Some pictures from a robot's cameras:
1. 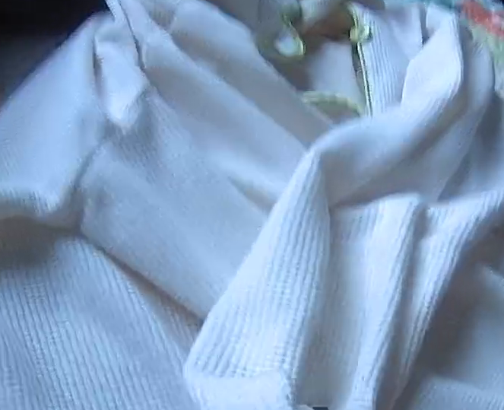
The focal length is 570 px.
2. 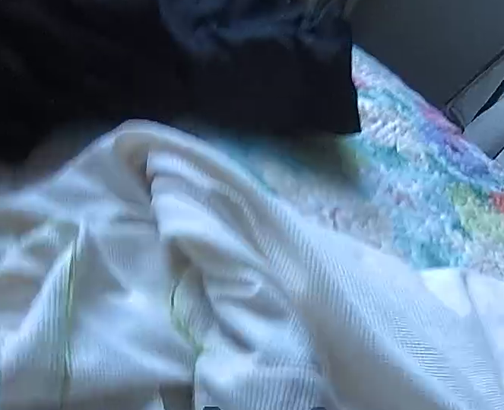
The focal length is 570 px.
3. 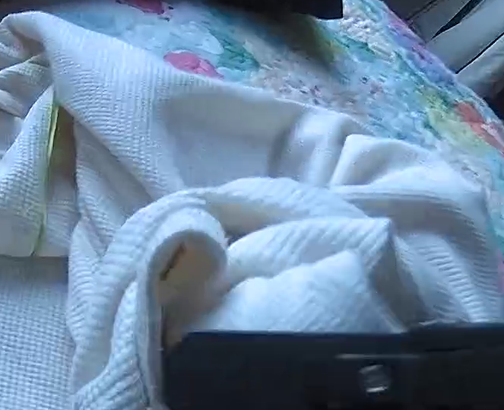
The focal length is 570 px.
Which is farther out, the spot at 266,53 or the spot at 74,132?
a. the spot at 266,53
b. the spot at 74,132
a.
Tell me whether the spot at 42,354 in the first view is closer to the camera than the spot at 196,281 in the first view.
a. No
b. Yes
b.
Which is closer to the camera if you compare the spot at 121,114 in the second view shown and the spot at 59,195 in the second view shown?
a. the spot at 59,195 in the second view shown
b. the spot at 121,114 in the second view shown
a.
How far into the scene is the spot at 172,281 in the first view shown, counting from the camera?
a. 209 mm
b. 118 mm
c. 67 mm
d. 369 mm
a.
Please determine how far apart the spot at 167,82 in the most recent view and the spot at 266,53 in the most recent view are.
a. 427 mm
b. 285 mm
b.
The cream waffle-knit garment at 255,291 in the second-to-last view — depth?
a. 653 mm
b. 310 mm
b.
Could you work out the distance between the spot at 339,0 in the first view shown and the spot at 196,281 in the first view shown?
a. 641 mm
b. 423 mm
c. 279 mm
c.
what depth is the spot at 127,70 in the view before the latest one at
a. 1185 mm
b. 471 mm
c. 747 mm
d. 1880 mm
b.
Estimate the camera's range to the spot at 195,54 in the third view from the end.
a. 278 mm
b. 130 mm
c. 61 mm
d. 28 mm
a.
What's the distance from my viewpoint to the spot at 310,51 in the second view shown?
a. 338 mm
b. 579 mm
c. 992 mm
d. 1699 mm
b.
